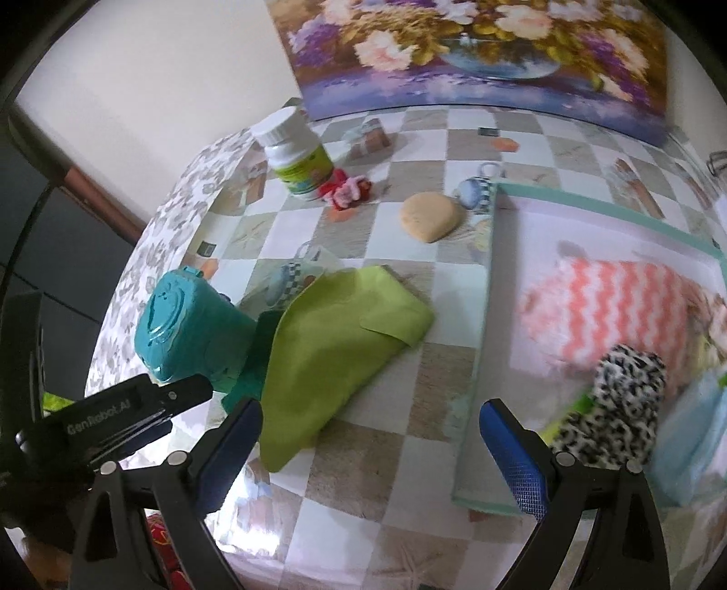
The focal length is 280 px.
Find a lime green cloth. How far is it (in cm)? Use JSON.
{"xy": [352, 320], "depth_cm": 19.2}
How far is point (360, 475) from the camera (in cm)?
17.0
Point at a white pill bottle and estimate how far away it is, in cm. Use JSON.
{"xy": [296, 154], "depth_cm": 22.7}
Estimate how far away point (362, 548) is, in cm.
14.4
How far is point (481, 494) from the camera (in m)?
0.140
